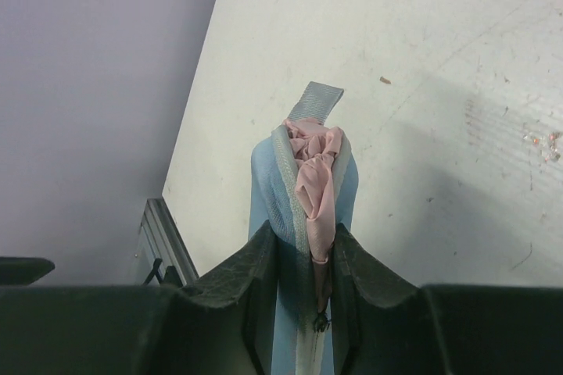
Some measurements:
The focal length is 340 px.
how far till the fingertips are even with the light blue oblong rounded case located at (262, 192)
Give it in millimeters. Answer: For the fingertips to be even with the light blue oblong rounded case located at (262, 192), the arm must advance 6 millimeters.
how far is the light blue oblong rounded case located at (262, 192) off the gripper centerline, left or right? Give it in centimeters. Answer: Measured left/right from the fingertips, the light blue oblong rounded case located at (262, 192) sits 1.7 centimeters to the left.
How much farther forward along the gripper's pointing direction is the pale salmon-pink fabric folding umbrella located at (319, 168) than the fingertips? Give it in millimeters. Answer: The axial distance from the jaws to the pale salmon-pink fabric folding umbrella located at (319, 168) is 6 millimeters.
